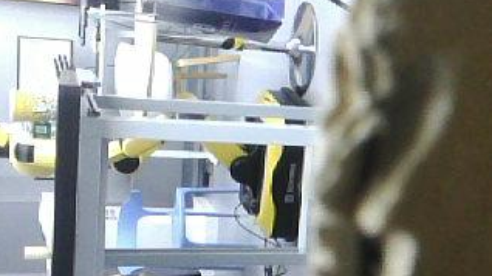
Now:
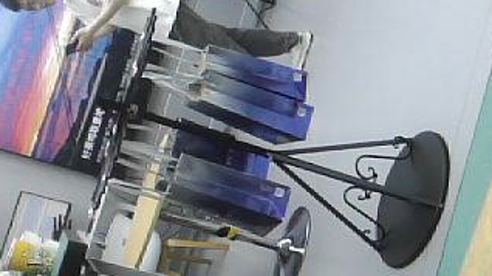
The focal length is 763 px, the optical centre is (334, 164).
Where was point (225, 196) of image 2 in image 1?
[215, 6]
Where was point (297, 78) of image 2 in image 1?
out of view
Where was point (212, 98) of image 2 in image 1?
out of view
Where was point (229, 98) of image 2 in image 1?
out of view
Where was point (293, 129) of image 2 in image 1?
out of view
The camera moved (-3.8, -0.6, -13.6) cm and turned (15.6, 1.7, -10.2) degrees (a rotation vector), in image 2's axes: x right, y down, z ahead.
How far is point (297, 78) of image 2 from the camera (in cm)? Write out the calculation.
In image 1: out of view, so can't triangulate
Estimated depth ≈ 285.3 cm
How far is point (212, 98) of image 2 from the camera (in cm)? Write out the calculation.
In image 1: out of view, so can't triangulate
Estimated depth ≈ 282.6 cm
